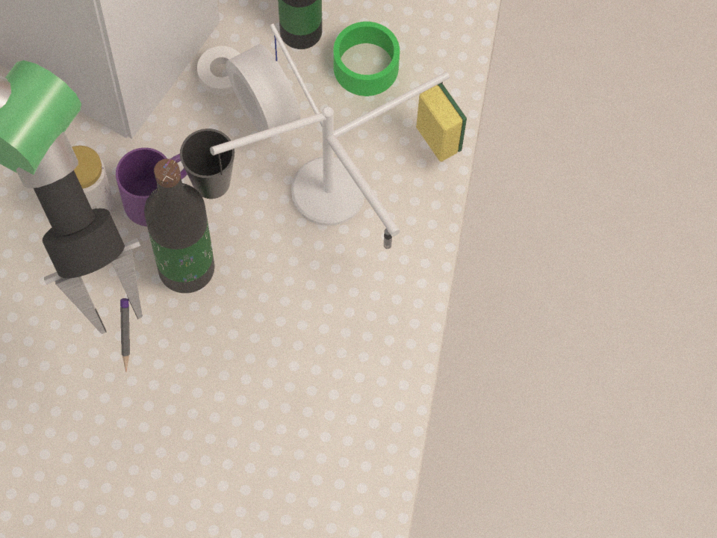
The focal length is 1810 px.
Question: am i right that the bottle located at <178, 231> is further from camera than the spot at pixel <522, 441>
Answer yes or no.
Answer: no

Question: am i right that the spot at pixel <444, 158> is further from camera than the spot at pixel <78, 246>
Answer yes or no.
Answer: yes

Question: am i right that the spot at pixel <547, 138> is further from camera than the spot at pixel <85, 28>
Answer yes or no.
Answer: yes

Question: I'd like the distance from the camera to the spot at pixel <354, 516>.
Answer: 2.29 m

Question: What's the distance to the spot at pixel <370, 33> from the camera position?
Answer: 2.53 m

